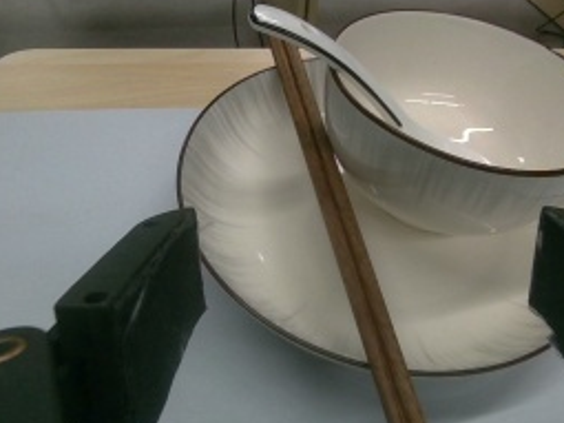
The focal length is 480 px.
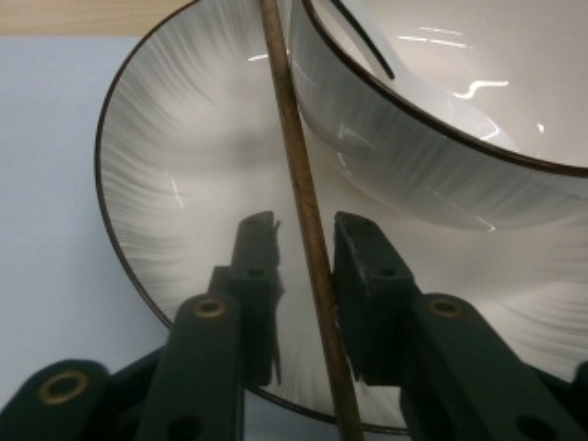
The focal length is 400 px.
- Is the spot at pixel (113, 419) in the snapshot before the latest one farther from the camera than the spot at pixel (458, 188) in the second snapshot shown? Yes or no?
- No
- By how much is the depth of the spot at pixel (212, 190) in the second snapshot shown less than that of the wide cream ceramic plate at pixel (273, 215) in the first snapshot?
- 2.8 inches
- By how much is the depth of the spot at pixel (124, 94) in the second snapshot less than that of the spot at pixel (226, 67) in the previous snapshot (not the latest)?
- 8.2 inches
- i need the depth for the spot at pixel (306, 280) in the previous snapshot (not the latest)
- 7.7 inches
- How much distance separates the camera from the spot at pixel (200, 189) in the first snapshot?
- 8.0 inches
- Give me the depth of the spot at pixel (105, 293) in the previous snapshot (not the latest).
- 2.6 inches
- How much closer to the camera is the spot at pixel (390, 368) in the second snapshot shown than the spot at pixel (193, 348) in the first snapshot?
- 4.2 inches
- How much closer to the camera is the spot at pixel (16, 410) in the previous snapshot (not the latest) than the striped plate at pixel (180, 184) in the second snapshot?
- 3.5 inches
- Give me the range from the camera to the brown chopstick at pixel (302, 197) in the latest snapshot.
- 3.8 inches
